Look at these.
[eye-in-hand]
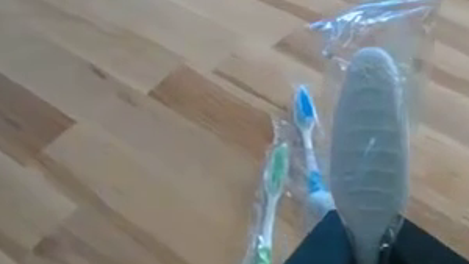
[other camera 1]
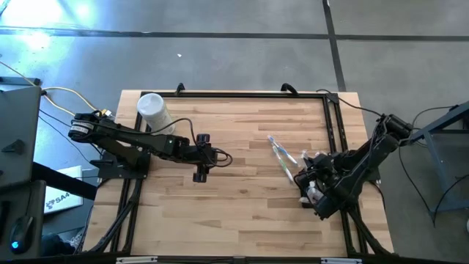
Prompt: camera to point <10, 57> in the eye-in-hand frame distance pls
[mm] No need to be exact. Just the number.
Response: 400

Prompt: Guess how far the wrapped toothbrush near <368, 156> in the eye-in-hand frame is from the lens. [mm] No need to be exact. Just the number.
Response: 94

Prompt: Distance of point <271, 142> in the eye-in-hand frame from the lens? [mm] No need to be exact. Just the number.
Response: 335

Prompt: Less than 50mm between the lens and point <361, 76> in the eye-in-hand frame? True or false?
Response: False.

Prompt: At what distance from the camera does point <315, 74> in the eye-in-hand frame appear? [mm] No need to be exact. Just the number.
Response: 374

